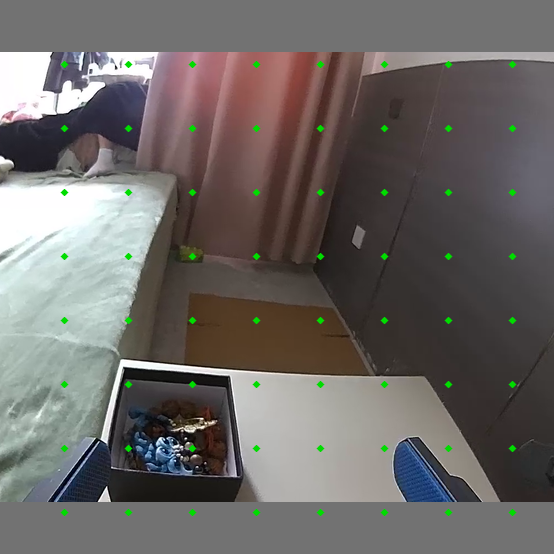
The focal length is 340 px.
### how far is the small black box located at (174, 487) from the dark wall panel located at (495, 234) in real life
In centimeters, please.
89.7

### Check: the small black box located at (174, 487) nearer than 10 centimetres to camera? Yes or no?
No

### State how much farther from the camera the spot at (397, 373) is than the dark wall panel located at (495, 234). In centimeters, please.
32.0

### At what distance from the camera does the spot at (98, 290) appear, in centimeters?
51.0

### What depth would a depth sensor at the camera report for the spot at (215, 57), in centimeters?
135.9

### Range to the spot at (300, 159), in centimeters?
161.6

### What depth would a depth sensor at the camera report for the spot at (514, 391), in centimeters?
61.2

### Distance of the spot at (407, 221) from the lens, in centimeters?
115.6

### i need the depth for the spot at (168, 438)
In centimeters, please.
25.0

